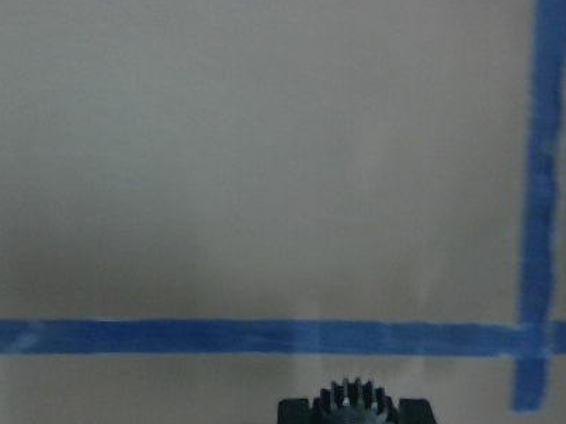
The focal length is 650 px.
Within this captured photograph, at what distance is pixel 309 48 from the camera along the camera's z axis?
164 mm

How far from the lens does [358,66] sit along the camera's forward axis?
0.542ft

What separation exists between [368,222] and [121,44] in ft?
0.257

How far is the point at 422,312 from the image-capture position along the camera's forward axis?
0.178 metres

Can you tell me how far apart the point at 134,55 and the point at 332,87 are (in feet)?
0.167

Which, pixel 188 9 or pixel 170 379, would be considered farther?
pixel 170 379

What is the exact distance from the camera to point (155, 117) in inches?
6.64

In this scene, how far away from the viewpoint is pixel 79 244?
176mm

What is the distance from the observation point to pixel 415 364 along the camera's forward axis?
181 mm

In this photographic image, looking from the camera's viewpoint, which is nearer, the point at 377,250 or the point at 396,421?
the point at 396,421

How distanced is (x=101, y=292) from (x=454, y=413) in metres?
0.104

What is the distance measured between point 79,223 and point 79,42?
4.7 centimetres

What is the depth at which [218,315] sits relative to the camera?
179mm

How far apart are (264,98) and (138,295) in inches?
2.49

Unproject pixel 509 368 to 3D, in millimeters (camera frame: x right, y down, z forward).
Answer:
(63, 44, 181)

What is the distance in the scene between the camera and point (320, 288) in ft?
0.581

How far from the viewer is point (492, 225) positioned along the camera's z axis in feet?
0.567

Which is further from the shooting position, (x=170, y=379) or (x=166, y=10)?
(x=170, y=379)

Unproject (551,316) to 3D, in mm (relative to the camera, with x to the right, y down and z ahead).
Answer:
(74, 29, 178)

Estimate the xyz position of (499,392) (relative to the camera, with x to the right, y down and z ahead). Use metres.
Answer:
(0.061, 0.051, 0.183)

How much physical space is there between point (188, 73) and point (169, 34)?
0.035 feet
